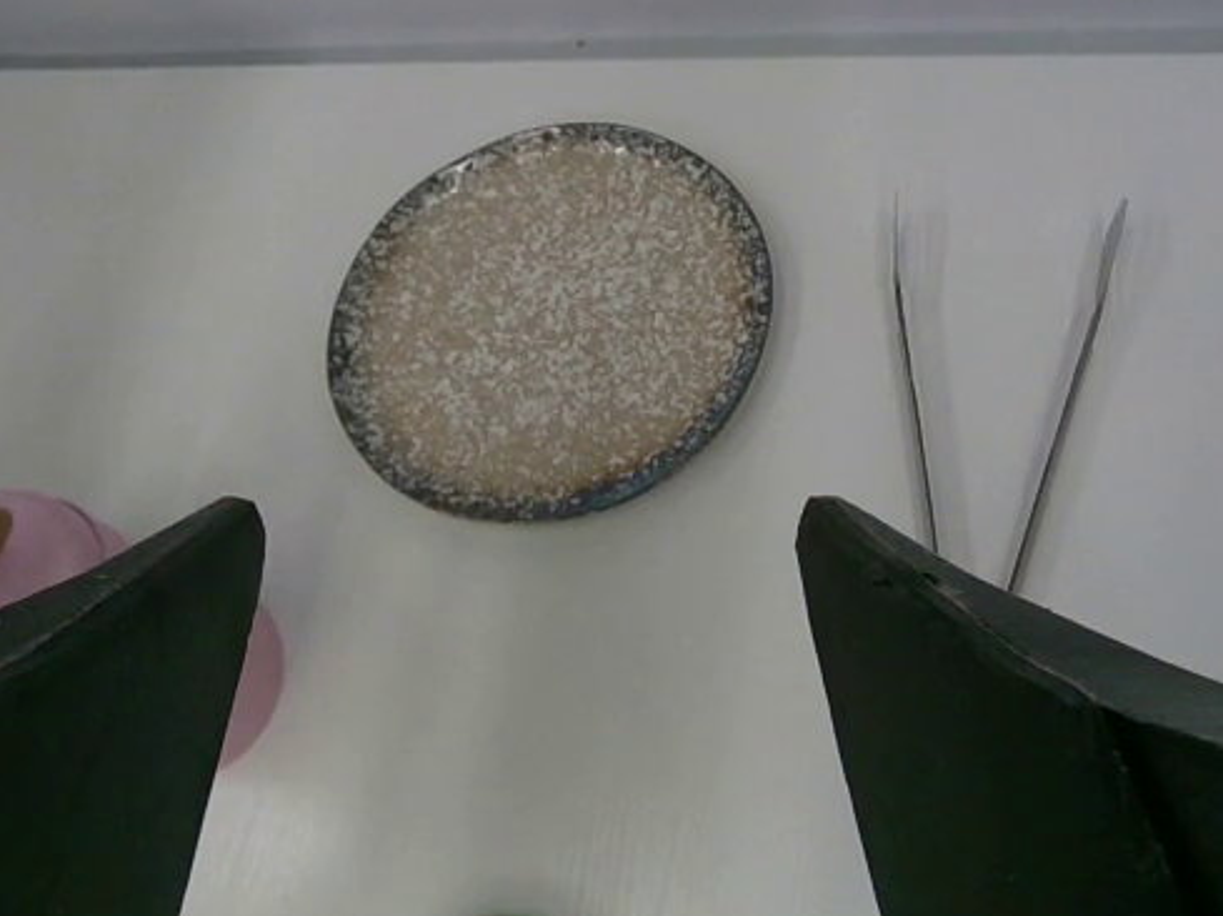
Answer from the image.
1. How much is the width of the speckled grey round plate at (548, 324)?
The speckled grey round plate at (548, 324): about 0.274 m.
